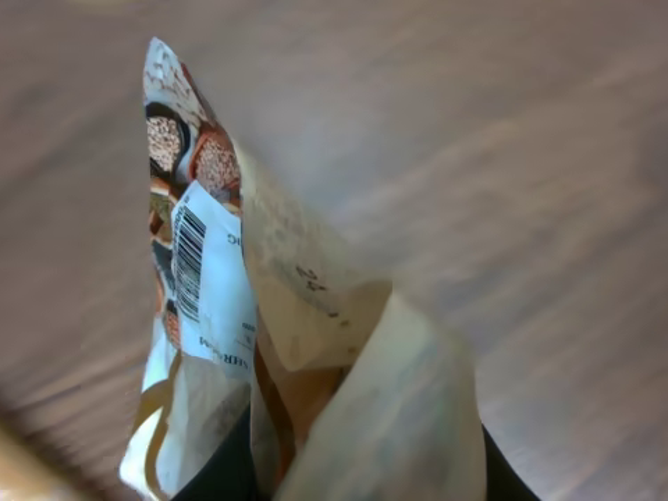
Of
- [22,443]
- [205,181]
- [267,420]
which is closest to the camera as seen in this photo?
[267,420]

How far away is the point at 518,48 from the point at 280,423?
21.8cm

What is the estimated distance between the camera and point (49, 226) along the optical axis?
210mm

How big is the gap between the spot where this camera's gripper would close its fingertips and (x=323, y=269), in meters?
0.11

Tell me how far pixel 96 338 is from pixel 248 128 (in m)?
0.12

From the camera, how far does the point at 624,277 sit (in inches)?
8.47

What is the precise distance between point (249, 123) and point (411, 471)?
184 mm

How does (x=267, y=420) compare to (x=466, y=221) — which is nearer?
(x=267, y=420)

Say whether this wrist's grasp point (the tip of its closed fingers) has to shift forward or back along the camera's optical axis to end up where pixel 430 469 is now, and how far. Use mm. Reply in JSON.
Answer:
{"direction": "back", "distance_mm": 33}

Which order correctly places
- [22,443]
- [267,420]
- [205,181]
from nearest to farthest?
[267,420] < [205,181] < [22,443]

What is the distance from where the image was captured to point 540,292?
0.701 feet

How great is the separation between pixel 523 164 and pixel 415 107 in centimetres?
6.0

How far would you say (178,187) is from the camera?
11.2 cm

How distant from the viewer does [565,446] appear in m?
0.21

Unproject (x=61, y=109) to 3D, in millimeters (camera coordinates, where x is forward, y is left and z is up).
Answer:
(213, 126, 66)

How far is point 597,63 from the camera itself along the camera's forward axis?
0.725 ft

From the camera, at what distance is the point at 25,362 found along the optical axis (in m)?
0.21

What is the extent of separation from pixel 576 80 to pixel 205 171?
0.659 ft

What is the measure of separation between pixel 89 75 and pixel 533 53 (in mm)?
214

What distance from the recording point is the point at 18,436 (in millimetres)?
201

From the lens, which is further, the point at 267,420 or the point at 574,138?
the point at 574,138

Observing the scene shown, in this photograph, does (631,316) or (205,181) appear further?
(631,316)

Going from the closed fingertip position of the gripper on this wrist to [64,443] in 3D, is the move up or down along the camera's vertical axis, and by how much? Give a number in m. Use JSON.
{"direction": "down", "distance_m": 0.053}

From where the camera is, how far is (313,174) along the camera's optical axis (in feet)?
0.70

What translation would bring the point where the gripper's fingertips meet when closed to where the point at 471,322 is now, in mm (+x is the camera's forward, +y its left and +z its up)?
(117, -63, 0)

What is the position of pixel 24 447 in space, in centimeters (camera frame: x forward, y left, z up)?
(19.8, 13.4, -8.5)

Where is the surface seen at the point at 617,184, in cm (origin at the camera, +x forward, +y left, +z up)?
(21.8, -14.0, 3.3)
